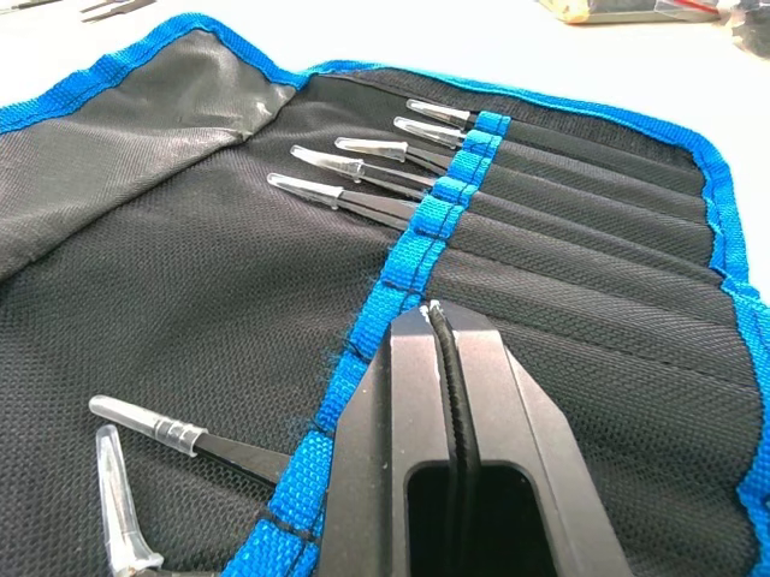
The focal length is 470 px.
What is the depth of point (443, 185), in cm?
15.4
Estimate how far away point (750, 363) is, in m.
0.107
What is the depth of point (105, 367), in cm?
10.5
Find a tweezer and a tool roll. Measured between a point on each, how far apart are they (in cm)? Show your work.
Tweezer: at (394, 213), depth ≈ 14.4 cm
Tool roll: at (177, 287), depth ≈ 11.9 cm
Gap across the image ≈ 6.0 cm
Depth gap = 14.4 - 11.9 = 2.5 cm
Distance = √(gap across the image² + depth gap²) = √(6.0² + 2.5²) = 6.5 cm
